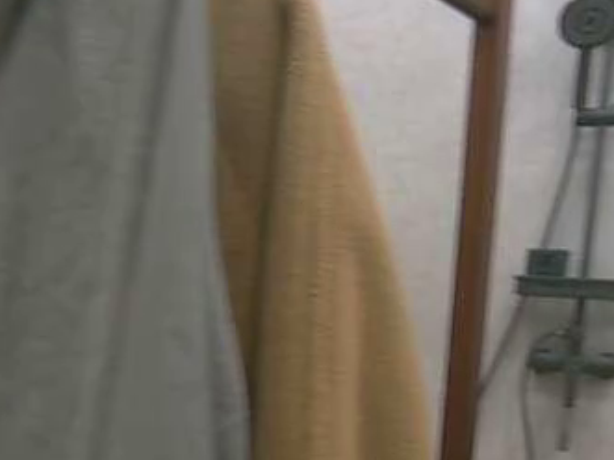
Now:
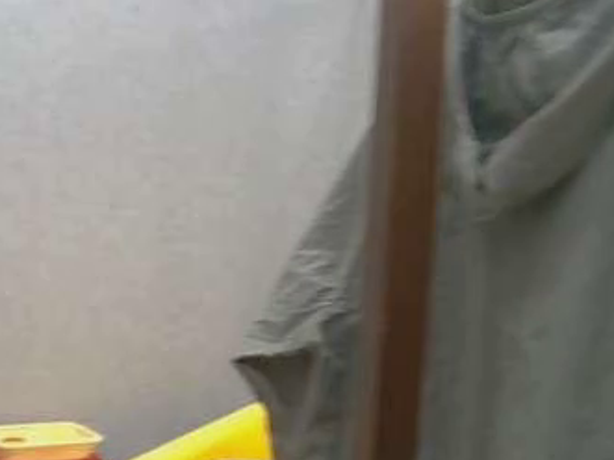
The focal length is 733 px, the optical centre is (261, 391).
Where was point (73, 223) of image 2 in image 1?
out of view
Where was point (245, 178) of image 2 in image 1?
out of view
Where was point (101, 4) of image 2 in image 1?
out of view
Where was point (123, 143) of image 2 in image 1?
out of view
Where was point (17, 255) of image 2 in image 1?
out of view
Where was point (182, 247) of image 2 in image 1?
out of view
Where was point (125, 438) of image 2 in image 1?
out of view
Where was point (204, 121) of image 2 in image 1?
out of view
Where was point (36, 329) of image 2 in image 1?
out of view
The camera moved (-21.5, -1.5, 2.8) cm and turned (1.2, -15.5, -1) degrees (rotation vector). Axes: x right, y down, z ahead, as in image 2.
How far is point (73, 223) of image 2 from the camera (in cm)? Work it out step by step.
Match in image 1: out of view, so can't triangulate
Depth ≈ 205.2 cm
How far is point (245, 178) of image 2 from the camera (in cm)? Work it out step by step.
Match in image 1: out of view, so can't triangulate
Depth ≈ 237.5 cm
